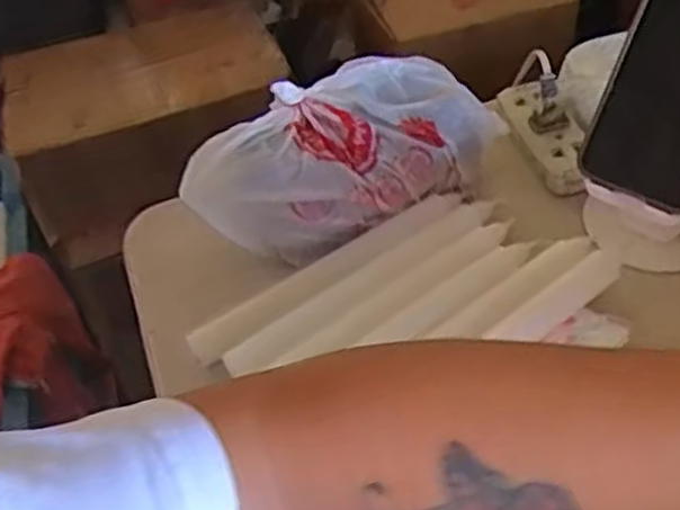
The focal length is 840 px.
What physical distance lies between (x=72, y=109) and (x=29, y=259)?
640 millimetres

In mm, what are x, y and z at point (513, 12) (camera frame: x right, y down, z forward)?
(312, -435, 1485)

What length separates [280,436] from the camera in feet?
0.914

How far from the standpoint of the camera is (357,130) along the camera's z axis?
0.554m

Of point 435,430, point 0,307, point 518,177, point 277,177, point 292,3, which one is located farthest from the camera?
point 292,3

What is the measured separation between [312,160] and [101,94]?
3.008 ft

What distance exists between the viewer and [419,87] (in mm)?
568

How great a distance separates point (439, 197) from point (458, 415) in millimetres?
314

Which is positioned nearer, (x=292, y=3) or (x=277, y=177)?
(x=277, y=177)

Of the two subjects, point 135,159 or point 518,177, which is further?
point 135,159

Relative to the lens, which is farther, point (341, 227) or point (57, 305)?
point (57, 305)

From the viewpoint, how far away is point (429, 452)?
10.51 inches

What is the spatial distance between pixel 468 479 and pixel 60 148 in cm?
107.8

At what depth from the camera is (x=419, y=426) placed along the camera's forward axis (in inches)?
10.62

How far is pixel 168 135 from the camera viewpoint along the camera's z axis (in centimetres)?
123.5

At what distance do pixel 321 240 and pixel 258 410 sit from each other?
27.6 centimetres

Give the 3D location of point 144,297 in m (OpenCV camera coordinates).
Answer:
(-0.134, 0.029, 0.596)

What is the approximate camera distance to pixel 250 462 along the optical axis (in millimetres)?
277

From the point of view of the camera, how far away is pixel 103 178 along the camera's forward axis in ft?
4.117

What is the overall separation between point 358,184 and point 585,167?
0.466ft

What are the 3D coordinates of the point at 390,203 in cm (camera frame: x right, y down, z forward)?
(3.3, -3.4, 55.6)

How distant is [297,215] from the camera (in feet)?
1.773

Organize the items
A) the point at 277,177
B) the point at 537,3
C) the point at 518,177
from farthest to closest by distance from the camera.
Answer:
the point at 537,3
the point at 518,177
the point at 277,177
